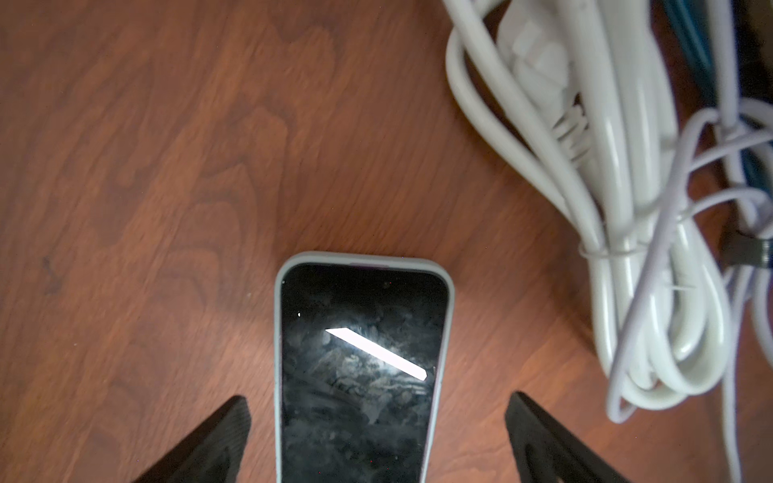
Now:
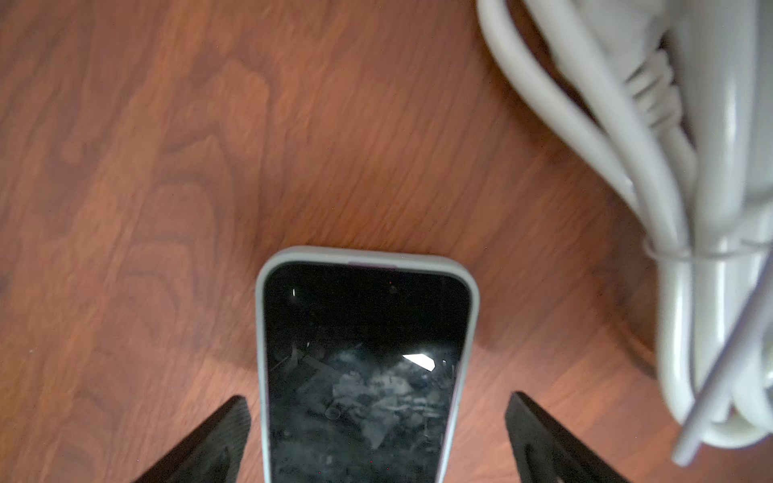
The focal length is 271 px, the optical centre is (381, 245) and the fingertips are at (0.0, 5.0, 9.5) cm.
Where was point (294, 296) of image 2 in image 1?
[305, 291]
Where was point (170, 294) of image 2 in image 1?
[199, 293]
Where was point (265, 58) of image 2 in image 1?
[285, 106]
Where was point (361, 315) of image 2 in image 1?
[360, 307]
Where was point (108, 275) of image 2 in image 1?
[147, 277]
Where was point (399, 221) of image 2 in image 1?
[390, 230]
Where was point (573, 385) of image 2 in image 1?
[538, 367]
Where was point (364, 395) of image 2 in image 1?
[362, 375]
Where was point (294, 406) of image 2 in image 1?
[304, 387]
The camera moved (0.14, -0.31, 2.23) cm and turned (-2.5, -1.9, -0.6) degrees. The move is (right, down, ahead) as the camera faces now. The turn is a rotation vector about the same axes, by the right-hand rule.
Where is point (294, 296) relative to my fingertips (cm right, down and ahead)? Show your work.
Match in image 1: (305, 291)
Lens distortion: small
Without the rotation = (305, 291) rotated by (2.5, 1.9, 0.6) degrees = (315, 278)
Parallax in x = 315 − 294 = 21 px
Pixels from centre = 315 − 381 = -66 px
Depth = (focal length × move right − pixels from centre × move ahead) / parallax = (271 × 0.14 − (-66) × 2.23) / 21 = (37.94 − (-147.18)) / 21 = 185.12 / 21 = 8.8 cm
Right of the camera ≈ -2.9 cm
Down from the camera ≈ 1.5 cm
From the fingertips = (right, down, depth) − fingertips = (-2.9, 1.5, 8.8) − (0.0, 5.0, 9.5) = (-2.9, -3.5, -0.7) cm
Between the fingers? no
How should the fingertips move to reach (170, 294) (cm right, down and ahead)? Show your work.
Match in image 1: (199, 293)
Lens distortion: small
Without the rotation = (199, 293) rotated by (2.5, 1.9, 0.6) degrees = (212, 278)
Parallax in x = 212 − 170 = 42 px
Pixels from centre = 212 − 381 = -169 px
Depth = (focal length × move right − pixels from centre × move ahead) / parallax = (271 × 0.14 − (-169) × 2.23) / 42 = (37.94 − (-376.87)) / 42 = 414.81 / 42 = 9.9 cm
Right of the camera = (x − centre x) × depth / focal length = (170 − 381) × 9.9 / 271 = -7.7 cm
Down from the camera = (y − centre y) × depth / focal length = (294 − 245) × 9.9 / 271 = 1.8 cm
From the fingertips = (right, down, depth) − fingertips = (-7.7, 1.8, 9.9) − (0.0, 5.0, 9.5) = (-7.7, -3.2, 0.4) cm
Between the fingers? no
